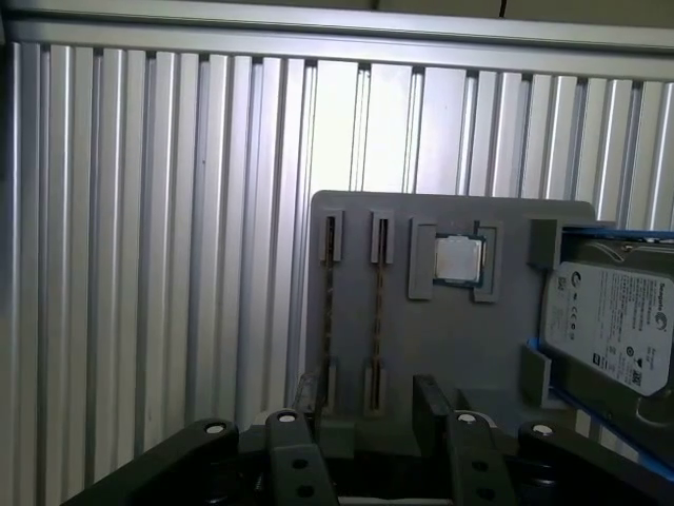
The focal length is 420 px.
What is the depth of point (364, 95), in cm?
30.3
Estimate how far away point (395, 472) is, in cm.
28.0
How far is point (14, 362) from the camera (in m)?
0.325
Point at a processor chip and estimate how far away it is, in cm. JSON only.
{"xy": [457, 252], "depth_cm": 29.4}
